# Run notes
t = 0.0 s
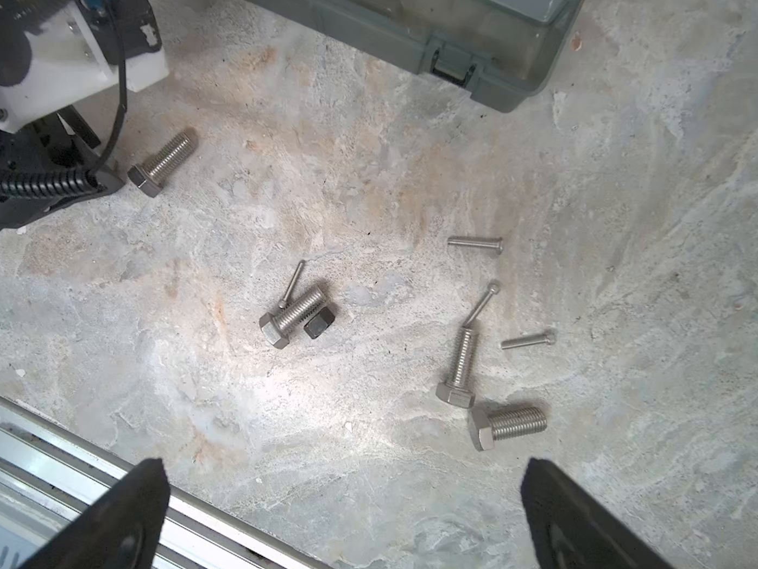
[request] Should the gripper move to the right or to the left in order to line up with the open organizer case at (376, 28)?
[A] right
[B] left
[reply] [A] right
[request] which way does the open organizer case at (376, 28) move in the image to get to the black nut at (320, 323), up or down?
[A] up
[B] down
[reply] [B] down
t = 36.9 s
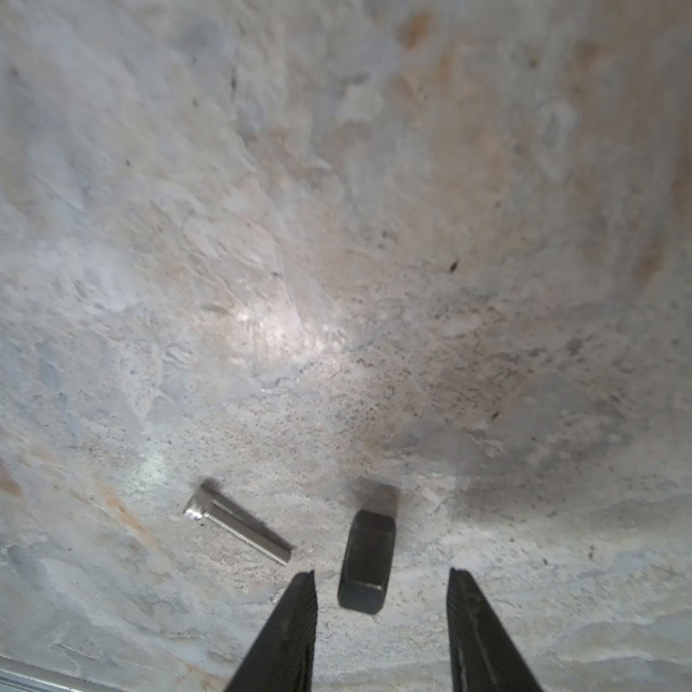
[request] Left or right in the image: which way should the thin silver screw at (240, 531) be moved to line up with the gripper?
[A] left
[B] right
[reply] [B] right
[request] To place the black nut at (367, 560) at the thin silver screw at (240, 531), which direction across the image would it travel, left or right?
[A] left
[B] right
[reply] [A] left
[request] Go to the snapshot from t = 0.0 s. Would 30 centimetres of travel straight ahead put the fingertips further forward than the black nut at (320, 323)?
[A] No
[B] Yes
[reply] [B] Yes
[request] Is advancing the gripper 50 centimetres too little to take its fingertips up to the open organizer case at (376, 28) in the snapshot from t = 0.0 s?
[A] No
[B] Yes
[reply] [A] No
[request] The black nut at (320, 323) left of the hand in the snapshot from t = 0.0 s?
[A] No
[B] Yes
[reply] [B] Yes
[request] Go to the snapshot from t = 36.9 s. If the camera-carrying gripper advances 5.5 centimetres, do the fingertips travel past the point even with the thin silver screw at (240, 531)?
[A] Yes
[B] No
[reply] [A] Yes
